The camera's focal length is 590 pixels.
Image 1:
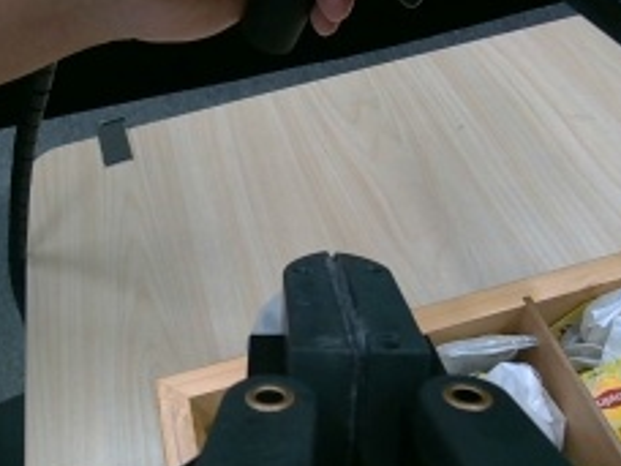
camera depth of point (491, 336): 23.3 centimetres
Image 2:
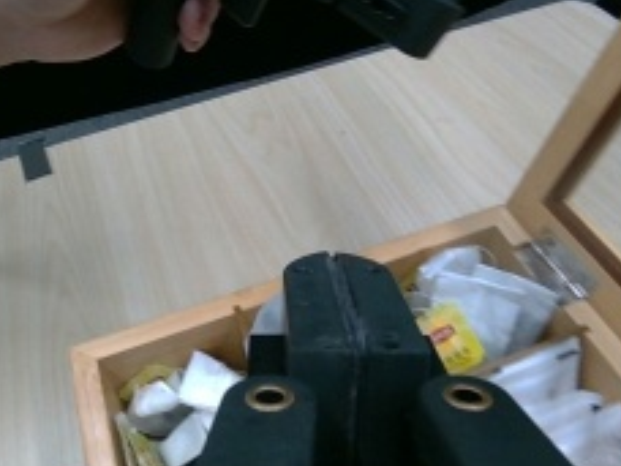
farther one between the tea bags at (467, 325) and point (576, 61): point (576, 61)
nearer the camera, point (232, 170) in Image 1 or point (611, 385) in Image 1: point (611, 385) in Image 1
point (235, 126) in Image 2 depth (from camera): 48.5 centimetres
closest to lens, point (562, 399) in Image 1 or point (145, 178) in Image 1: point (562, 399) in Image 1
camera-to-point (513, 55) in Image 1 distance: 46.6 centimetres
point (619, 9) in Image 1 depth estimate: 16.6 centimetres
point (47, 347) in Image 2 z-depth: 35.1 centimetres
